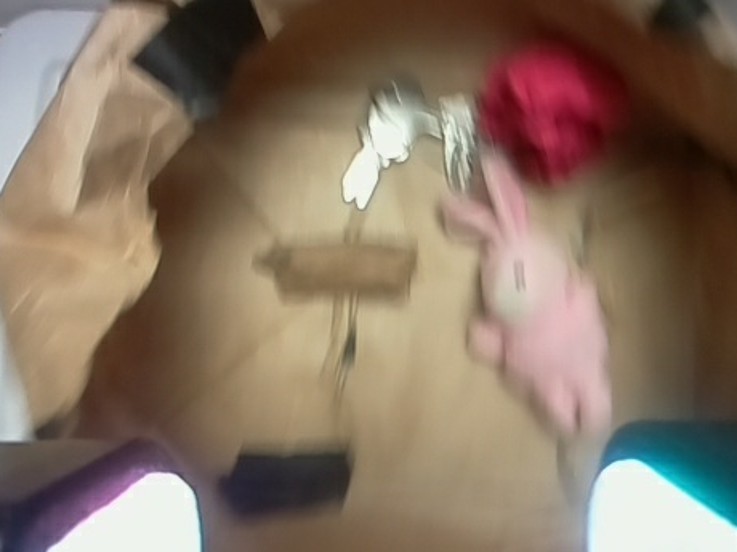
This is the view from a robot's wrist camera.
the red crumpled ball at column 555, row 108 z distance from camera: 20.6 cm
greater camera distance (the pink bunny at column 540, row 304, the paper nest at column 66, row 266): the pink bunny
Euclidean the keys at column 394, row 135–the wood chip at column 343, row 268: 6.2 cm
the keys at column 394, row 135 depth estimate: 23.2 cm
